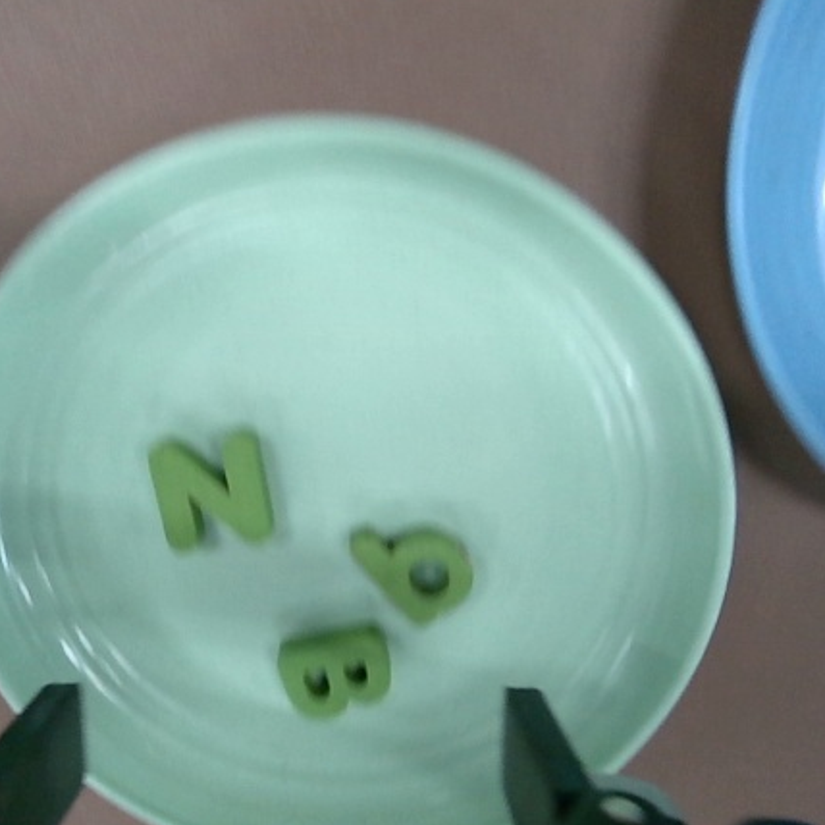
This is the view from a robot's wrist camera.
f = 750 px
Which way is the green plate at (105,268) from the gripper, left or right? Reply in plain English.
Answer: The green plate at (105,268) is positioned to the gripper's left.
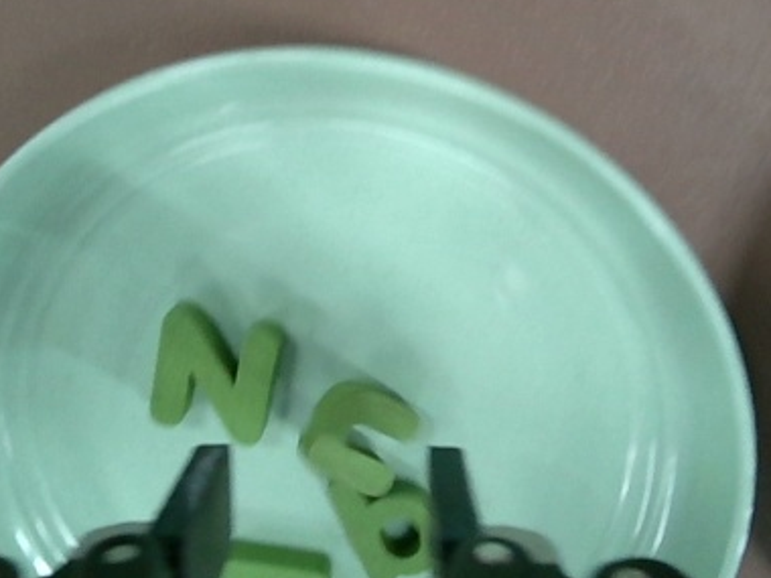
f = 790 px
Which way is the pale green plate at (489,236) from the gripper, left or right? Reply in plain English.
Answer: The pale green plate at (489,236) is positioned to the gripper's right.
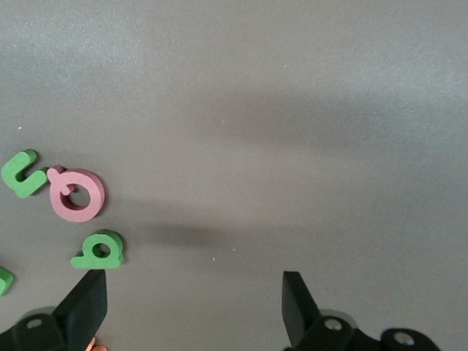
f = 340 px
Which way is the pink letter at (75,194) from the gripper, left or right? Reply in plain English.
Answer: The pink letter at (75,194) is positioned to the gripper's left.
